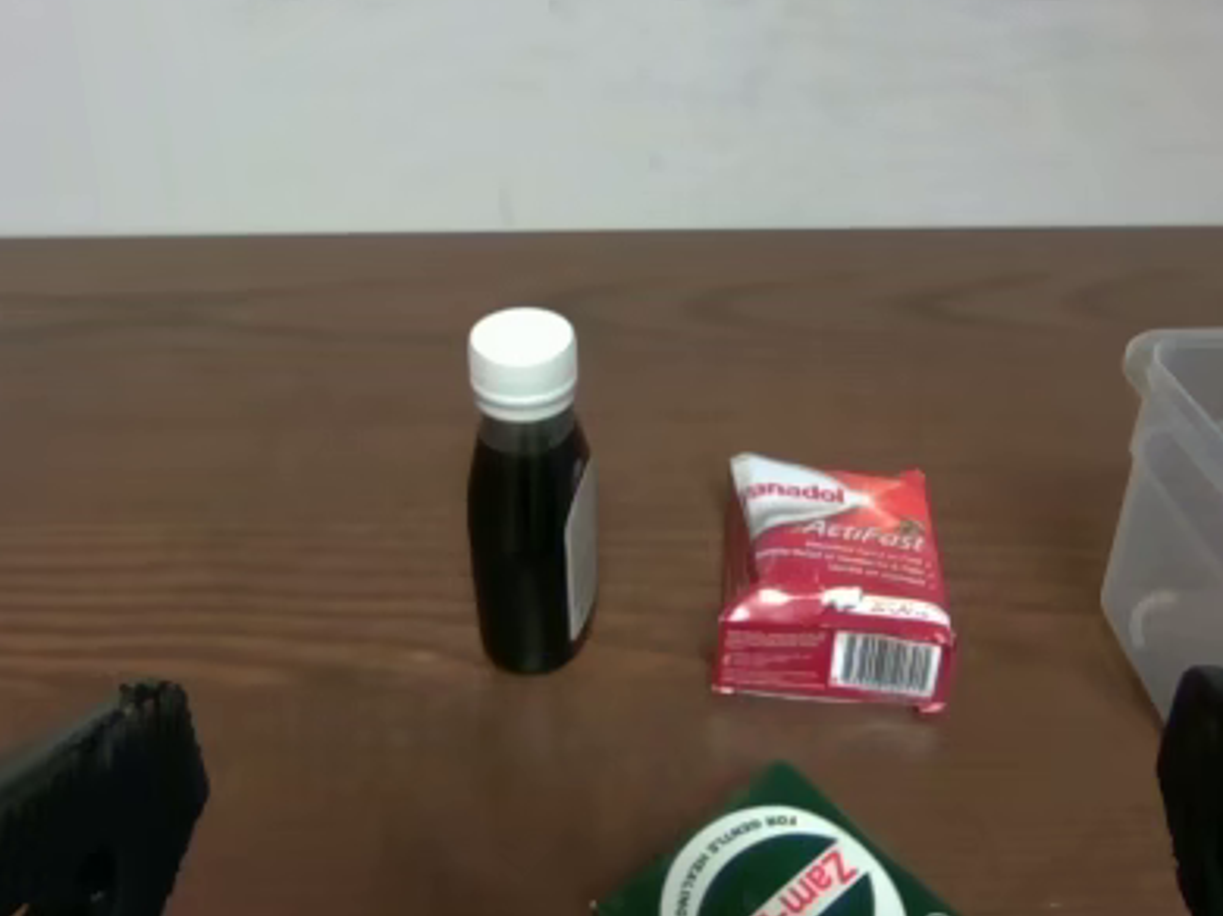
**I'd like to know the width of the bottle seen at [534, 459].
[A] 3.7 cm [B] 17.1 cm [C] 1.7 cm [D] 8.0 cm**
A

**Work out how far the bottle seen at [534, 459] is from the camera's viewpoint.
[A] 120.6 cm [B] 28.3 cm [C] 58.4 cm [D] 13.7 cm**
B

